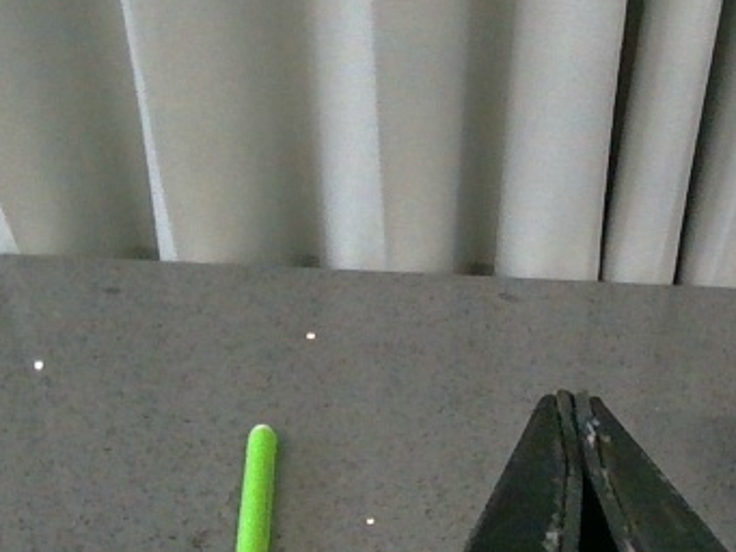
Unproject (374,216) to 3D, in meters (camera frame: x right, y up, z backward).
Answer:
(0.006, 0.042, -0.618)

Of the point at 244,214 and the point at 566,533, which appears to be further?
the point at 244,214

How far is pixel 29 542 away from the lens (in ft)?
1.46

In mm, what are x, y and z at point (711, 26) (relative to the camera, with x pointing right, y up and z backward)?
(216, 158, -518)

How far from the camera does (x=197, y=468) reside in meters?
0.48

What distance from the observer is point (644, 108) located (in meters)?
0.56

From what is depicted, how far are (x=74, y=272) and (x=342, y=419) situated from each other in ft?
0.85

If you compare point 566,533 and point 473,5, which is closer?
point 566,533

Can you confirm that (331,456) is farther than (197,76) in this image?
No

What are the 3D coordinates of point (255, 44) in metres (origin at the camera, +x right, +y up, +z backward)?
(-0.074, 0.156, -0.587)

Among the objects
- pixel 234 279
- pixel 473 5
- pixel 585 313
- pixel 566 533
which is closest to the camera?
pixel 566 533

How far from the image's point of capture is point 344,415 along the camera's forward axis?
51.5cm

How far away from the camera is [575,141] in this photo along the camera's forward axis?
56.7cm

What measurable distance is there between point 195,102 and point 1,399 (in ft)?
0.72

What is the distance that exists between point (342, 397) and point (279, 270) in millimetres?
156

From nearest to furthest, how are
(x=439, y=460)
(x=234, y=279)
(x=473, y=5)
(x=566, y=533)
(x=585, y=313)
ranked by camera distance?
1. (x=566, y=533)
2. (x=439, y=460)
3. (x=473, y=5)
4. (x=585, y=313)
5. (x=234, y=279)

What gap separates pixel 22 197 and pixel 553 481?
2.059ft

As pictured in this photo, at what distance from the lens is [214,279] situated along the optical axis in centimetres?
64.6

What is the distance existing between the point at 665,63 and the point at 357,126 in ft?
0.68

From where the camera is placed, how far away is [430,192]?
2.021 feet

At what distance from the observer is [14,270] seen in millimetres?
660

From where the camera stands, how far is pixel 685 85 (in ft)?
1.77

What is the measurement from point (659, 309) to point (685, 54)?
0.602 ft
